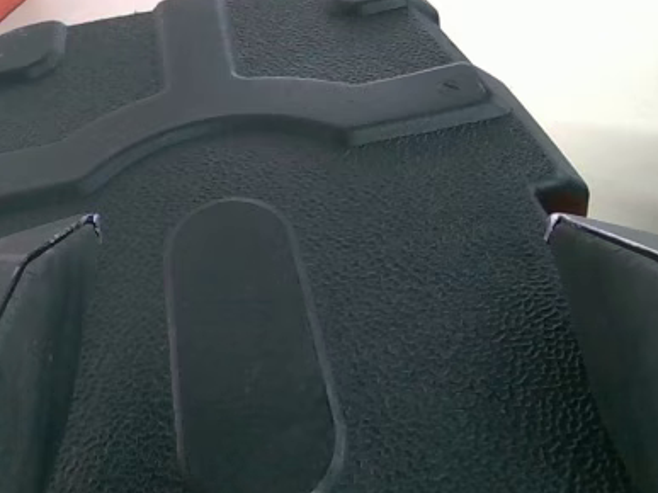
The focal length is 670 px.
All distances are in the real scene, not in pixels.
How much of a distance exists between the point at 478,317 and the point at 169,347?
0.049 m

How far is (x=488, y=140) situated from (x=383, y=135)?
0.068 ft

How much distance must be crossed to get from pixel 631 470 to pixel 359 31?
0.119 metres

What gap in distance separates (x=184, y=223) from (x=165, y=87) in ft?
0.144

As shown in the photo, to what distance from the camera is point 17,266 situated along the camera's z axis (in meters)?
0.073

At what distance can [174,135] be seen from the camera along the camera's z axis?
0.140 m

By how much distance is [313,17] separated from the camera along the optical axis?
17.3 centimetres

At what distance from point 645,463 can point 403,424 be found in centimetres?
3.0

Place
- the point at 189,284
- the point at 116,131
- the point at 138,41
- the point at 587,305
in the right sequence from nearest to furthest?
the point at 587,305
the point at 189,284
the point at 116,131
the point at 138,41

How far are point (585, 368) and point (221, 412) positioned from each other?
5.1 centimetres

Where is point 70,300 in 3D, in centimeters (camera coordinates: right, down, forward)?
(-3.4, 0.7, 8.6)

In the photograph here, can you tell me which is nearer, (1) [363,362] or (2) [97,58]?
(1) [363,362]

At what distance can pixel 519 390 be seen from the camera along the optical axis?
0.098 m

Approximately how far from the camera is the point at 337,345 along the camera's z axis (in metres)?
0.105

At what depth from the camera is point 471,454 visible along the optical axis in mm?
93

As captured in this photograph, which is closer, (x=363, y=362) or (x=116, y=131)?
(x=363, y=362)

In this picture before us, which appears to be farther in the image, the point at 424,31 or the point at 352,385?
the point at 424,31

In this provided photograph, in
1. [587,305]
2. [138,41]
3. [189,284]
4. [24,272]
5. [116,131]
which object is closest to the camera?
[24,272]

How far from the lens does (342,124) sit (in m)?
0.136

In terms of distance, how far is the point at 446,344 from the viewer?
104 mm

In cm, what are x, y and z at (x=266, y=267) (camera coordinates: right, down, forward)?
(-1.1, 0.4, 11.5)

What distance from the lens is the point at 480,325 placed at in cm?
10.6

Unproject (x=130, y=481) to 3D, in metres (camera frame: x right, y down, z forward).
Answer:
(-0.027, 0.032, 0.092)
